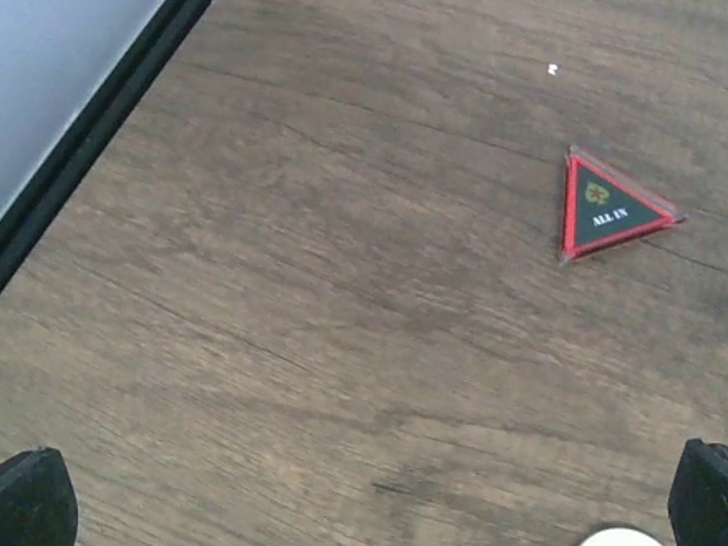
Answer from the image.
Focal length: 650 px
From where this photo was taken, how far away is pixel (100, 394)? Close to 29.6 centimeters.
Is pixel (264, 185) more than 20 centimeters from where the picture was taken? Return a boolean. True
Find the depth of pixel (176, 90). 37.4 centimeters.
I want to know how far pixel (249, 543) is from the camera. Close to 26.8 centimeters.
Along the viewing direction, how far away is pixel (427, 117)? That's 36.3 centimeters.
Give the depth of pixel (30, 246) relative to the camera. 34.3 centimeters from the camera.
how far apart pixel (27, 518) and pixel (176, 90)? Estimated: 32.7 centimeters.
